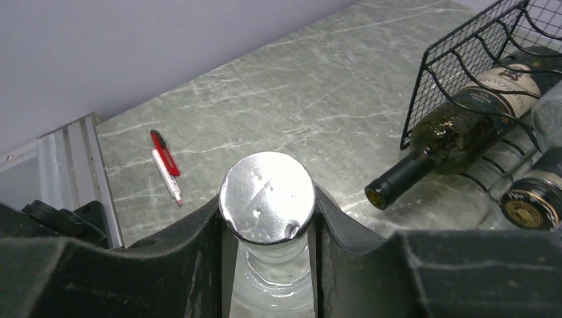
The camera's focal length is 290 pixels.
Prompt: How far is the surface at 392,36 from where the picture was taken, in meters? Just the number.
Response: 0.527

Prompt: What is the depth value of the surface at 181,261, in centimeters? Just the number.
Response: 6.4

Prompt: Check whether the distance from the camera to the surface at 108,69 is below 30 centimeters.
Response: no

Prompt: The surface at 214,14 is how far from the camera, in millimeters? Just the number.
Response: 496

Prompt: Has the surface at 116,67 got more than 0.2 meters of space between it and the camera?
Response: yes

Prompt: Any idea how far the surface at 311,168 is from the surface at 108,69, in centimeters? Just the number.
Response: 36.9

